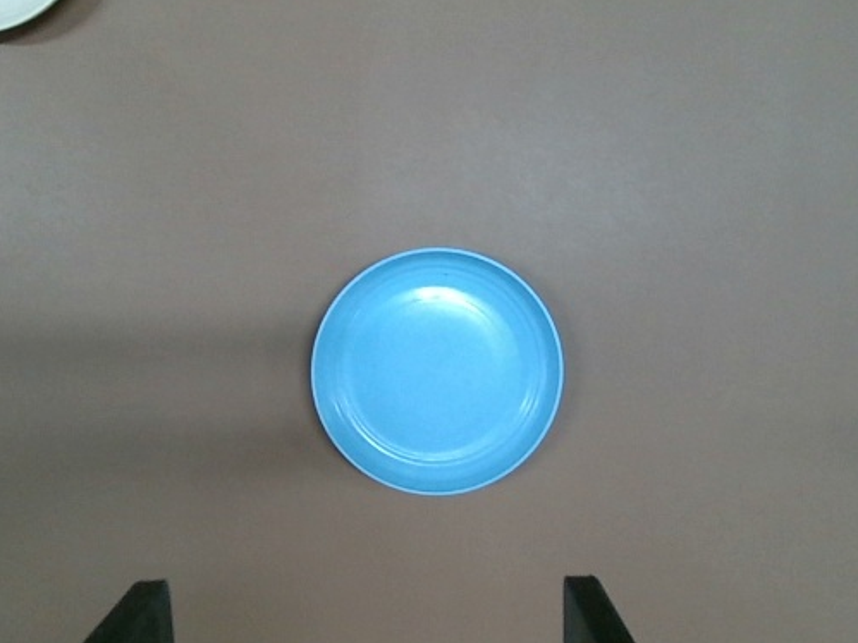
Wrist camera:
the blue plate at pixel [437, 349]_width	19.7 centimeters
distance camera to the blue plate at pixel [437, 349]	53.6 centimeters
